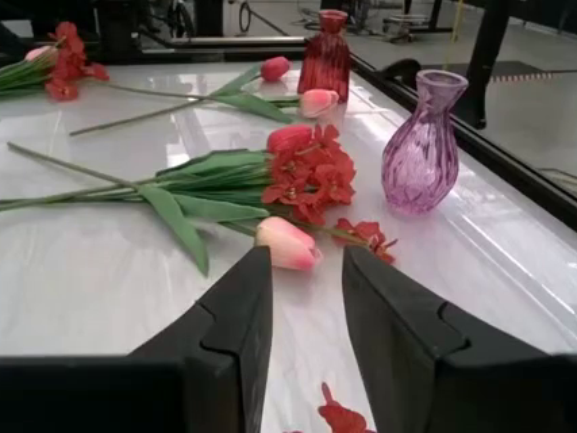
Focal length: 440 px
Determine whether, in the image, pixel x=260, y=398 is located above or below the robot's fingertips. Below.
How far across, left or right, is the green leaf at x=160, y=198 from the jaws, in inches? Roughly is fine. 4in to the left.
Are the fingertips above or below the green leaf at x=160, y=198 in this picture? Below.
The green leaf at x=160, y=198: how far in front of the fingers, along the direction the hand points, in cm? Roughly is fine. 21cm.
